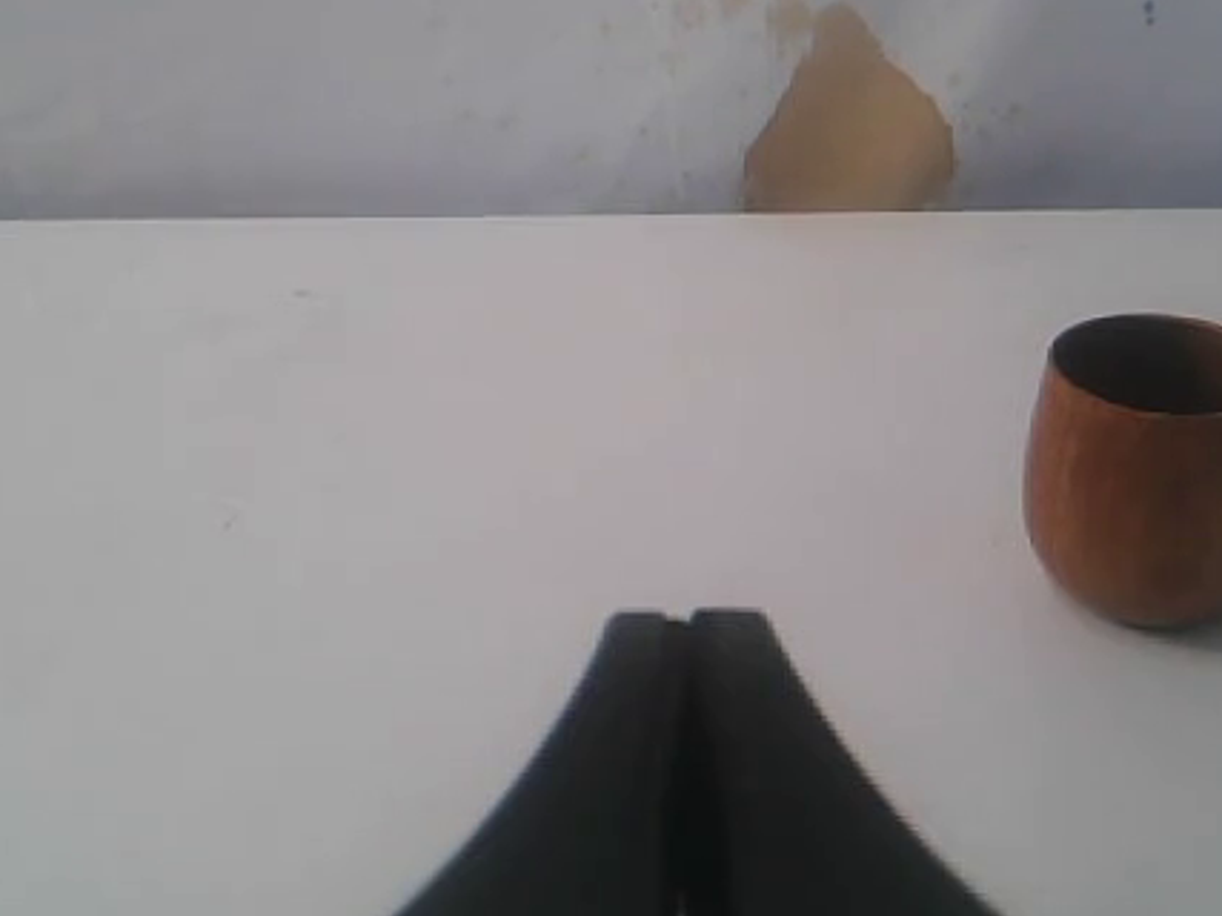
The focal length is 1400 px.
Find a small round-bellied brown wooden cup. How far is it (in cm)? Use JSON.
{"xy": [1160, 433], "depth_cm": 37.5}
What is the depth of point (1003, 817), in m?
0.36
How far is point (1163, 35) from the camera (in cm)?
66.2
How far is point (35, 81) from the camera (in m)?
0.72
